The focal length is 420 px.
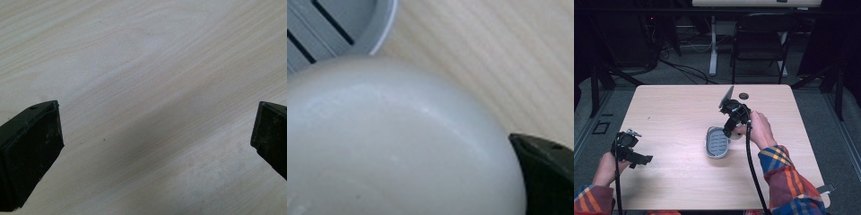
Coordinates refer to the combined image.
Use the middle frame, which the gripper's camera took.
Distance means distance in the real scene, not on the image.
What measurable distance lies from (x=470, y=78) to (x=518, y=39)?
30 mm

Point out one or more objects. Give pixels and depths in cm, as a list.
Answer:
- soap bar (367, 208): 7.7 cm

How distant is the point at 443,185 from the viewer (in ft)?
0.263

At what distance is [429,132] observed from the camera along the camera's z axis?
3.13 inches

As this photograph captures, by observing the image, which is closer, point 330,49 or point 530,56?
point 330,49

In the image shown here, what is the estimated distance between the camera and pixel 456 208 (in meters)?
0.081

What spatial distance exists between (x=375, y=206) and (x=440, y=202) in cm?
1.2

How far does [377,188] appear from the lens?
0.077 m

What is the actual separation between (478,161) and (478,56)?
143 mm

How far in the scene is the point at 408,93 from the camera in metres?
0.080

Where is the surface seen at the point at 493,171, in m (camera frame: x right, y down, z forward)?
(0.011, 0.012, 0.084)

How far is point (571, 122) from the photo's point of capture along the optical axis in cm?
23.5

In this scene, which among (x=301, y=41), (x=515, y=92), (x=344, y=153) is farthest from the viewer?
(x=515, y=92)

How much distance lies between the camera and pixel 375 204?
77 mm

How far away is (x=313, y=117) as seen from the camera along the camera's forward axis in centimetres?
7.5

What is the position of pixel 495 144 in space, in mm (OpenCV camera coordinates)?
(12, 7, 86)

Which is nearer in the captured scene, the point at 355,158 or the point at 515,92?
the point at 355,158
